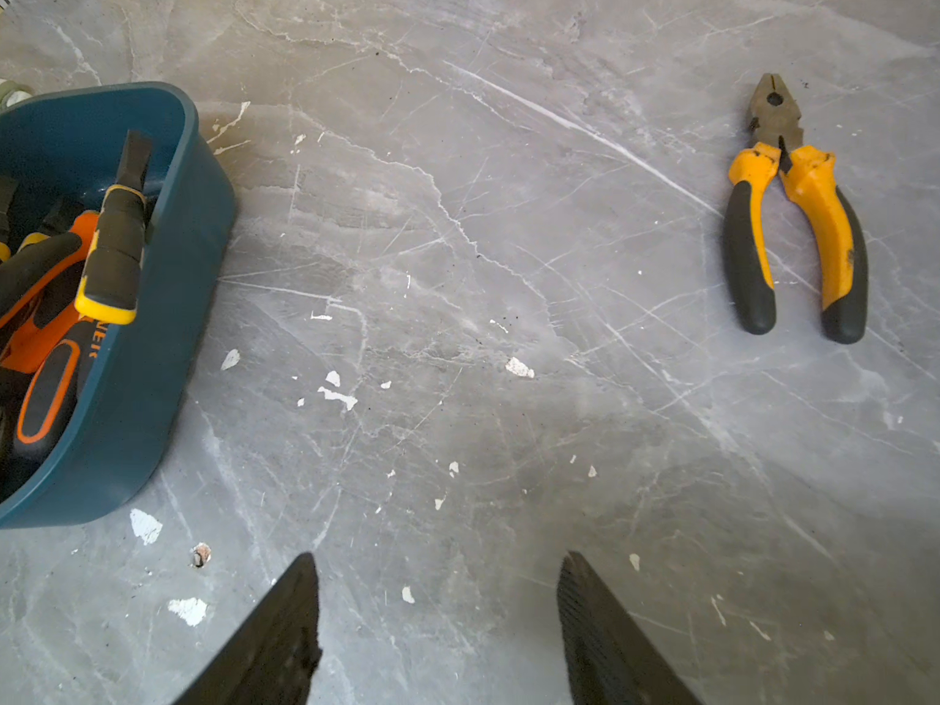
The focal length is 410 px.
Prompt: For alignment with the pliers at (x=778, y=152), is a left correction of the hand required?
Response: No

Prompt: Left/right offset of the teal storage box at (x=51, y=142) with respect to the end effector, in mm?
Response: Left: 256 mm

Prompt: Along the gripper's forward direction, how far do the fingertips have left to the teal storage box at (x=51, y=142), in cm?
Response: Approximately 23.8 cm

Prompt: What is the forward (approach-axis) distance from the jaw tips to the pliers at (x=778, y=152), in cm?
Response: Approximately 18.6 cm

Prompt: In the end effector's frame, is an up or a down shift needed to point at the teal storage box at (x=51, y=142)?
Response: Up

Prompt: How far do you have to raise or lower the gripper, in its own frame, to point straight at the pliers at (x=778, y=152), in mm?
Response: Up: 73 mm

